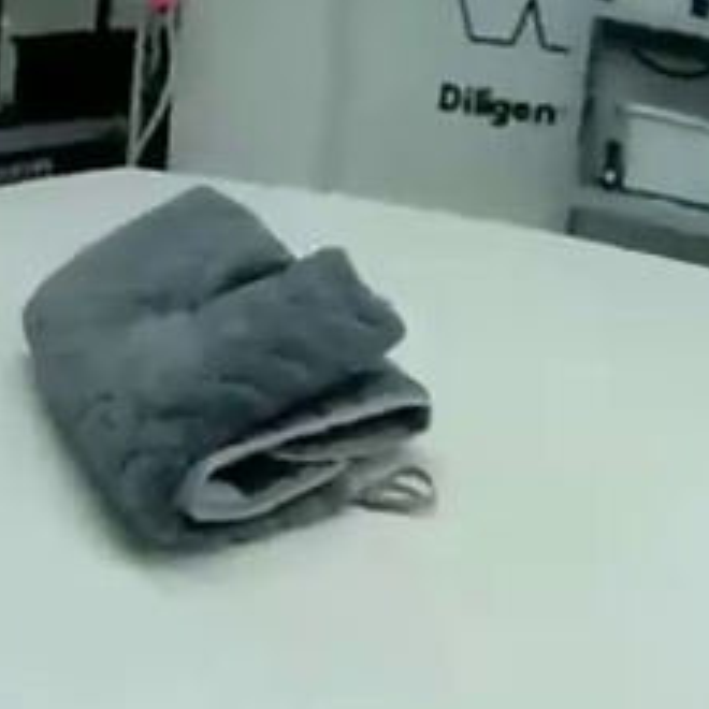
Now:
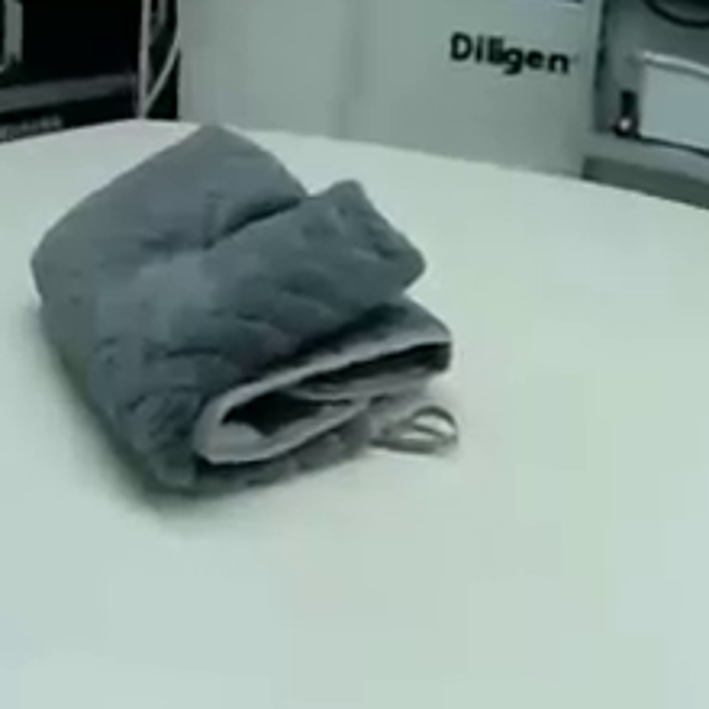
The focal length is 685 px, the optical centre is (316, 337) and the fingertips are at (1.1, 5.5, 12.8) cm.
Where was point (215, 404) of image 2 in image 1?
[201, 465]
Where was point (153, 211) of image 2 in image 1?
[142, 269]
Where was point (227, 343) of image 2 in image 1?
[213, 406]
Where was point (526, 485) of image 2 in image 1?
[503, 543]
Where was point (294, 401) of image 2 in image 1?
[277, 462]
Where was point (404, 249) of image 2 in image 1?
[386, 316]
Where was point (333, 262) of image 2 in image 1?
[316, 328]
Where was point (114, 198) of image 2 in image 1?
[104, 254]
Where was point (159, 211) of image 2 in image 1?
[148, 269]
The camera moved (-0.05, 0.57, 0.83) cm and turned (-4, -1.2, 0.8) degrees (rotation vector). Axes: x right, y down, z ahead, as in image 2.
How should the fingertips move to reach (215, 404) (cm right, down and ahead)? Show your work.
Same point in image 1: (201, 465)
Lens distortion: too large to triangulate
Estimated depth ≈ 22.0 cm
Right of the camera = (x - centre x) · depth / focal length = (215 - 316) · 22.0 / 685 = -3.2 cm
Down from the camera = (y - centre y) · depth / focal length = (404 - 337) · 22.0 / 685 = 2.2 cm
From the fingertips = (right, down, depth) - fingertips = (-3.2, 2.2, 22.0) - (1.1, 5.5, 12.8) = (-4.3, -3.3, 9.2) cm
Is that point where the fingertips would close? no
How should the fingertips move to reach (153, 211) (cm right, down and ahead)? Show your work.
Same point in image 1: (142, 269)
Lens distortion: too large to triangulate
Estimated depth ≈ 29.8 cm
Right of the camera ≈ -7.4 cm
Down from the camera ≈ -5.7 cm
From the fingertips = (right, down, depth) - fingertips = (-7.4, -5.7, 29.8) - (1.1, 5.5, 12.8) = (-8.5, -11.2, 17.0) cm
Is that point where the fingertips would close? no
